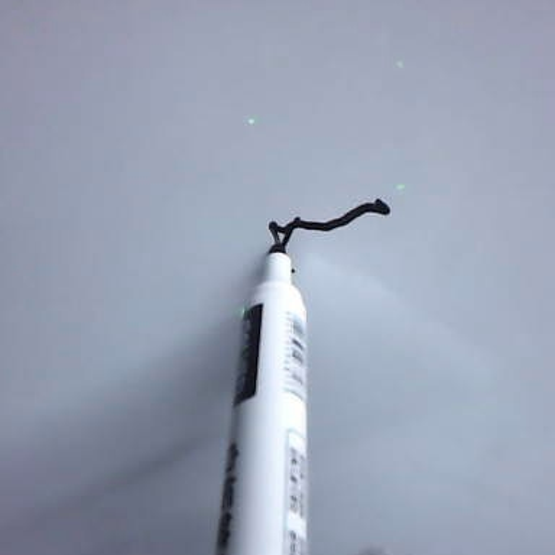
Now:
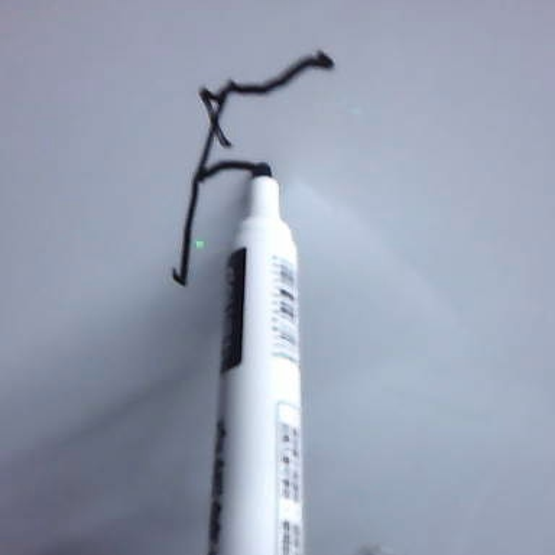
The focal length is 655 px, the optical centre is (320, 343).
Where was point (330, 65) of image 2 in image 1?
[386, 211]
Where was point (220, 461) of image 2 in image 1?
on the gripper
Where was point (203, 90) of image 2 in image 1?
[271, 224]
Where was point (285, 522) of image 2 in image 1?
moved
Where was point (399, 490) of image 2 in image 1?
out of view
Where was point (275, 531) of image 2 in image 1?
moved
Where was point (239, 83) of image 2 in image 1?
[304, 220]
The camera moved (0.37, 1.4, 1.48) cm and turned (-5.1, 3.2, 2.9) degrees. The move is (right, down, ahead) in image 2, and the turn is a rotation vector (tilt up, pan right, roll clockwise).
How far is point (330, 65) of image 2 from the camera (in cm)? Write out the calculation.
Same point in image 1: (386, 211)
Lens distortion: small
Corrected for the turn = (386, 211) rotated by (5.1, -3.2, -2.9) degrees = (342, 147)
Shift in y = 147 - 65 = 82 px
Pixels from centre = 147 - 343 = -196 px
Depth = (focal length * move down - pixels from centre * move ahead) / shift = (655 * 1.4 - (-196) * 1.48) / 82 = (917 - (-290.08)) / 82 = 1207.08 / 82 = 14.7 cm
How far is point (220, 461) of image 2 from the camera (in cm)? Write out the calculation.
Same point in image 1: it moves with the camera, so can't triangulate
Estimated depth ~ 10.2 cm
